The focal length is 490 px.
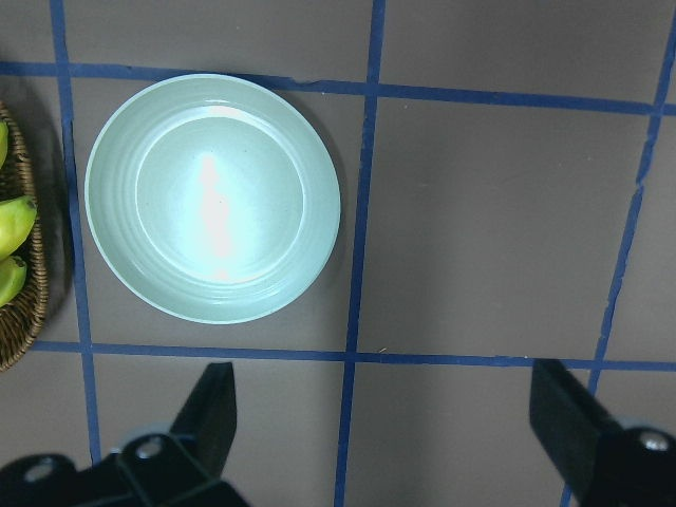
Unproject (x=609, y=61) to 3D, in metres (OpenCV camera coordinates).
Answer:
(0.212, -0.153, 0.397)

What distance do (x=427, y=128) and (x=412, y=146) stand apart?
19 mm

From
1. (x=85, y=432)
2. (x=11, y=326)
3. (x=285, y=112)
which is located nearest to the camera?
(x=285, y=112)

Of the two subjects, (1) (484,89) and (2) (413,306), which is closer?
(1) (484,89)

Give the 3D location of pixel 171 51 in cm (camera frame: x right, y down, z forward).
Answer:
(-13.4, -15.4, 37.8)

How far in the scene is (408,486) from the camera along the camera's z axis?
505 millimetres

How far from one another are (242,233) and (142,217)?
82 mm

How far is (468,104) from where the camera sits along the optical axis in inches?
15.76

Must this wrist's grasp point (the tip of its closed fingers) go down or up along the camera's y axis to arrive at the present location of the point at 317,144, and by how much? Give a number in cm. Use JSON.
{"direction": "up", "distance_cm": 12.3}

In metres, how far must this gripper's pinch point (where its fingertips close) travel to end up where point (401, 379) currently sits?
0.323

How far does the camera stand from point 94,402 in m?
0.459

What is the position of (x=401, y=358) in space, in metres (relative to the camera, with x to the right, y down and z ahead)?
(0.052, 0.100, 0.462)

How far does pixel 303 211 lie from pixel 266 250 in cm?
4.7

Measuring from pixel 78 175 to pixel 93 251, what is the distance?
0.064m

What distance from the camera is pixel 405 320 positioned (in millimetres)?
452

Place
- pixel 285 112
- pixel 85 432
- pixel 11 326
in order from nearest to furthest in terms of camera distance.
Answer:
pixel 285 112 < pixel 11 326 < pixel 85 432

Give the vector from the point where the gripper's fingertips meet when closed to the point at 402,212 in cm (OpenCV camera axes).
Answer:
(3.7, -7.2, 26.4)

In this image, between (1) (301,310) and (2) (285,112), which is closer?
(2) (285,112)

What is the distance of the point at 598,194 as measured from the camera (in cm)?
42.7

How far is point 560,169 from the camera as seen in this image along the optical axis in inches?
16.50

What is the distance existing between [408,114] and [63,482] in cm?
36.0

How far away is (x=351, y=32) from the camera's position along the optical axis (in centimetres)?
38.1

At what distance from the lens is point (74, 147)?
39.5cm

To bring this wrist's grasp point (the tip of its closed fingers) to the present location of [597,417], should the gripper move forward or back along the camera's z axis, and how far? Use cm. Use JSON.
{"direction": "back", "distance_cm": 4.9}

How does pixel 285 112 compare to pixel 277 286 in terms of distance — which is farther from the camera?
pixel 277 286

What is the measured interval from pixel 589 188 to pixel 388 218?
0.176 metres

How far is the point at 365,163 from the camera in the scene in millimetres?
409
